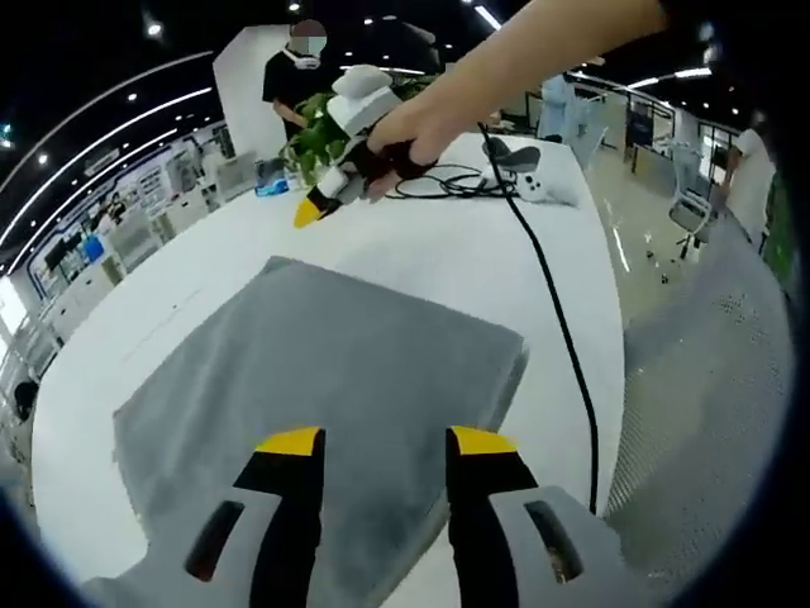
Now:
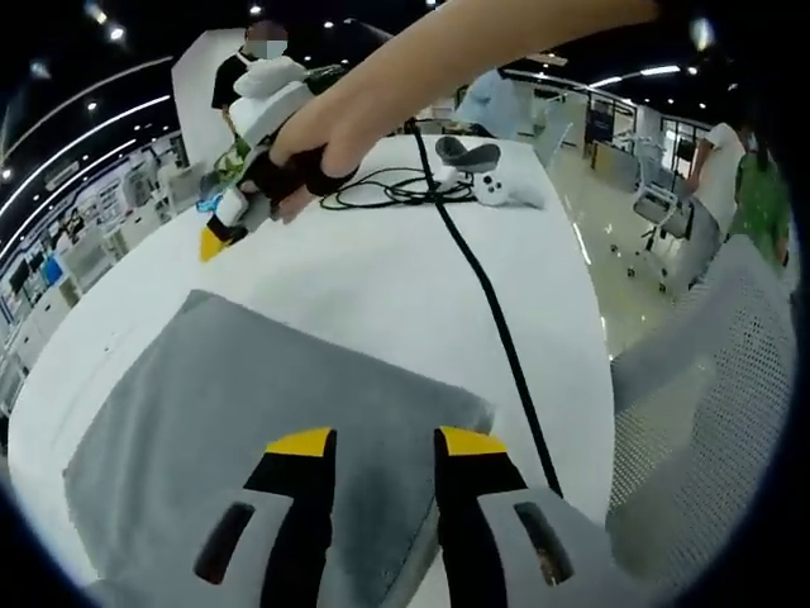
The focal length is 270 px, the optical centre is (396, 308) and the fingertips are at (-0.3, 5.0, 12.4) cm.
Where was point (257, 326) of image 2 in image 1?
[341, 283]
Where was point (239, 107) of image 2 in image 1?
[336, 103]
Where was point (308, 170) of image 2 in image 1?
[396, 159]
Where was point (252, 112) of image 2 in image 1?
[349, 108]
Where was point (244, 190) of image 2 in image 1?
[346, 170]
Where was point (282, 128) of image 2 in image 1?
[379, 122]
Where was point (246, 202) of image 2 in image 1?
[346, 178]
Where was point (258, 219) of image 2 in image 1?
[353, 195]
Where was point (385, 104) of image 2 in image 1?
[468, 105]
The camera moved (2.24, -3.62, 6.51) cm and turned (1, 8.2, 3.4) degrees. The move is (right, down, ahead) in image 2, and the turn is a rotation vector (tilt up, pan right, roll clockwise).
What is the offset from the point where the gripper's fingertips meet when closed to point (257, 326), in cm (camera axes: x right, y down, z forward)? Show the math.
In image 1: (341, 283)
Lens distortion: too large to triangulate
Estimated depth ≈ 24.4 cm
Right of the camera ≈ -13.9 cm
Down from the camera ≈ 1.8 cm
From the fingertips = (right, down, depth) − fingertips = (-13.9, 1.8, 24.4) − (-0.3, 5.0, 12.4) = (-13.6, -3.2, 12.0) cm
Between the fingers? no
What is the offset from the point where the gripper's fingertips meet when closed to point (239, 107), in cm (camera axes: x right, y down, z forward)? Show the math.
In image 1: (336, 103)
Lens distortion: too large to triangulate
Estimated depth ≈ 14.4 cm
Right of the camera ≈ -12.8 cm
Down from the camera ≈ -16.4 cm
From the fingertips = (right, down, depth) − fingertips = (-12.8, -16.4, 14.4) − (-0.3, 5.0, 12.4) = (-12.5, -21.4, 2.0) cm
Between the fingers? no
